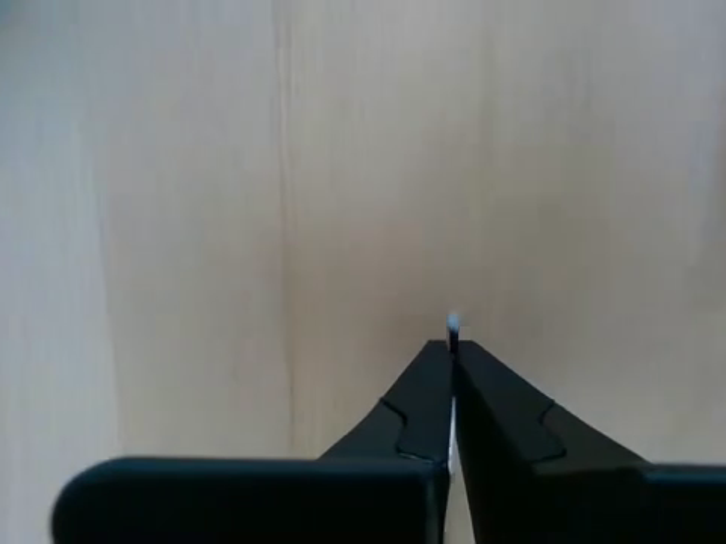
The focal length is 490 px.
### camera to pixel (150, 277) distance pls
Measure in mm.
124 millimetres.

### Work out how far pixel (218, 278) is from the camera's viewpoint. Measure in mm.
122 millimetres.

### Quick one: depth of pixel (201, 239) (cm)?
12.0 centimetres.

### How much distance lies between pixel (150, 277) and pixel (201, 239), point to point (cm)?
1.7 centimetres.

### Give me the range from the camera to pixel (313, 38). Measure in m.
0.107 metres.

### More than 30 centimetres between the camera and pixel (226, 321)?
No.

